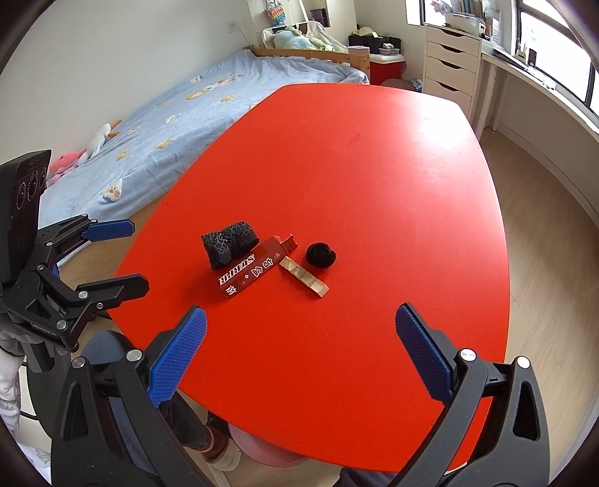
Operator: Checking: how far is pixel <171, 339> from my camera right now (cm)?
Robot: 7.9
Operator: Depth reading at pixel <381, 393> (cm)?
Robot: 15.6
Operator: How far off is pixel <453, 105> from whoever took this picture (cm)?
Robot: 40.4
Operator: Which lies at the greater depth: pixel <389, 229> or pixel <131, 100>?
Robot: pixel <131, 100>
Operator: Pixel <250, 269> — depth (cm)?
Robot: 23.1
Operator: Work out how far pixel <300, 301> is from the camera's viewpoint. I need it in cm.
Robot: 21.8
